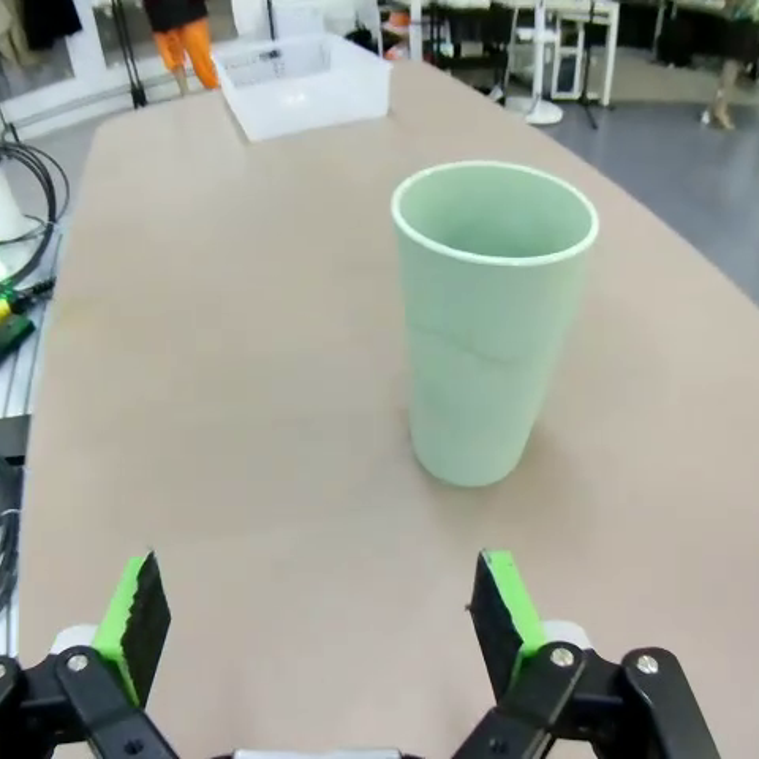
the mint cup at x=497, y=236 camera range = 27 centimetres
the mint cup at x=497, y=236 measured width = 7 centimetres
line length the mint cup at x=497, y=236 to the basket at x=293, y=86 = 51 centimetres
